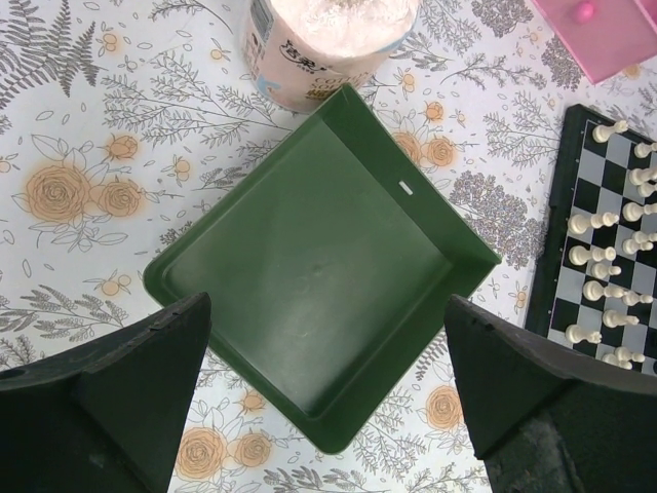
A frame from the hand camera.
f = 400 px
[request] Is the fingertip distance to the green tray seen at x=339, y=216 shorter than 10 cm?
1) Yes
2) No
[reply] 2)
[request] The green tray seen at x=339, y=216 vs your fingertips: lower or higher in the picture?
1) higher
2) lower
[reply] 1)
